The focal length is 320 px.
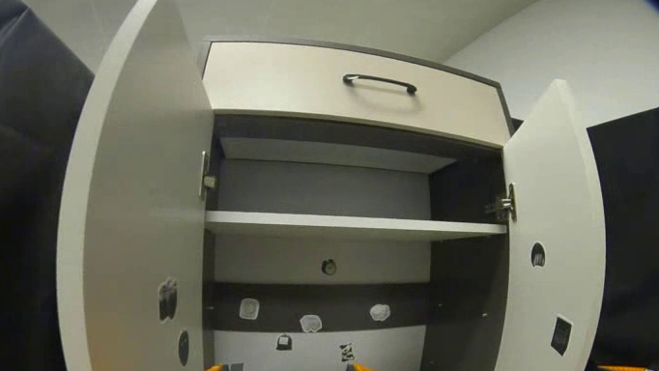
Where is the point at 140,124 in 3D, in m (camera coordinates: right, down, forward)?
(-0.102, -0.043, 0.146)

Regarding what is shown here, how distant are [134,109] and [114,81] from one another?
2.8 cm

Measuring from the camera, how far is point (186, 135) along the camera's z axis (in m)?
0.253

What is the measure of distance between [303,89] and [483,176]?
0.355 m

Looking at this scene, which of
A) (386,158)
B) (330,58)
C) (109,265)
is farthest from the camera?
(386,158)

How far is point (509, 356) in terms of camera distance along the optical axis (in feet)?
1.146

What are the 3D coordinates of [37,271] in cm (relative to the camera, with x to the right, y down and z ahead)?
(-58.6, 17.1, 39.0)

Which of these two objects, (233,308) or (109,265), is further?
(233,308)

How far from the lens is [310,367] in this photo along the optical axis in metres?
0.544

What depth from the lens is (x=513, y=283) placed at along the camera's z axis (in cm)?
39.8

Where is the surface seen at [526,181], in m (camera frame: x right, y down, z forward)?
(0.304, -0.020, 0.408)

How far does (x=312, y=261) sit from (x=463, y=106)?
0.436 m

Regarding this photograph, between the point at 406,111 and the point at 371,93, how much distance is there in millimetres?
58

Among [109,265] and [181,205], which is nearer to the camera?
[109,265]

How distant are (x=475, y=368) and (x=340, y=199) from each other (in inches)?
18.36

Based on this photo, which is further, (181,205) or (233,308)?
(233,308)

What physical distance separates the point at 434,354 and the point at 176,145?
2.181 ft

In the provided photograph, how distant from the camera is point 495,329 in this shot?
0.408 m

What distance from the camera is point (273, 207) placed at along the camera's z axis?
606mm

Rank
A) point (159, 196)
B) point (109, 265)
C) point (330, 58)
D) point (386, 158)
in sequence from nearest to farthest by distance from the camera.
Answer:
point (109, 265)
point (159, 196)
point (330, 58)
point (386, 158)

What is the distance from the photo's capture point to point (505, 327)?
38.4 cm

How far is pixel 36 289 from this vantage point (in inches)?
14.71

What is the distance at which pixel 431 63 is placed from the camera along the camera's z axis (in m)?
0.483
